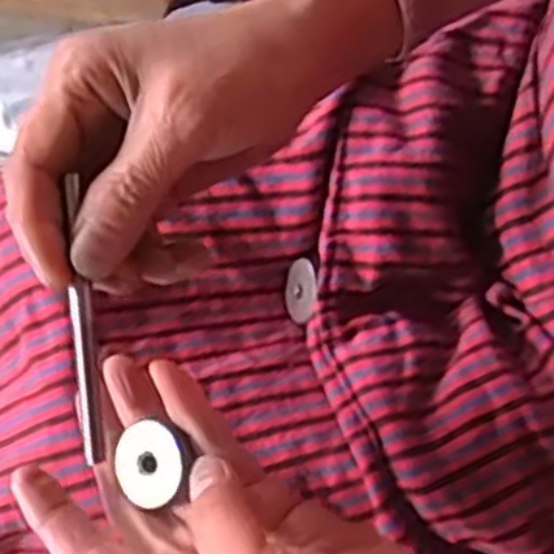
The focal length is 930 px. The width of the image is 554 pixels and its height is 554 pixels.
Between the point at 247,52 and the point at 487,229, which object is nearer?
the point at 247,52

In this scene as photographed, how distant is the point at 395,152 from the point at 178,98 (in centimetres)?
15.9

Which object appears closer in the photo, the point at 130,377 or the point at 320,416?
the point at 130,377

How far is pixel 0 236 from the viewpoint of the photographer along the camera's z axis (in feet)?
1.452

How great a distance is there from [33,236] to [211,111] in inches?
2.67

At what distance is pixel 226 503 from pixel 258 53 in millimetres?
146

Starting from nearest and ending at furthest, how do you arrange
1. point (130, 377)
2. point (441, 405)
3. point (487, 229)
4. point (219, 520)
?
point (219, 520) < point (130, 377) < point (441, 405) < point (487, 229)

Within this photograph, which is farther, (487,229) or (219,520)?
(487,229)

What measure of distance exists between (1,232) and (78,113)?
16.1 cm

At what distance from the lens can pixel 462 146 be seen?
431 mm

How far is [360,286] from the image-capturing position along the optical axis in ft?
1.386

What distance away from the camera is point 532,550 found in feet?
1.238

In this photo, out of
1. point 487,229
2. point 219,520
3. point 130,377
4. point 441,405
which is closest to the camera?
point 219,520

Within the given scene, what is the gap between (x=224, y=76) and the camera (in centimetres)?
29.7

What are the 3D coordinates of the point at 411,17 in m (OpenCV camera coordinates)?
(0.052, -0.100, 0.359)

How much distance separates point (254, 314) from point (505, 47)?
0.586 feet

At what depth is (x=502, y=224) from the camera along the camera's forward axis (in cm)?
43.1

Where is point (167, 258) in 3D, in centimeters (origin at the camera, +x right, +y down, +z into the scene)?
(-3.7, -0.6, 31.8)

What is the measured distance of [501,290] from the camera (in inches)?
17.29

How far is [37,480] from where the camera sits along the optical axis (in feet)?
1.062

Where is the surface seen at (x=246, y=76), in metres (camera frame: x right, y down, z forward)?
(-0.010, -0.065, 0.303)

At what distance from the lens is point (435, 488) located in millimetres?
374

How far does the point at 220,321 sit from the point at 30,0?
49.4cm
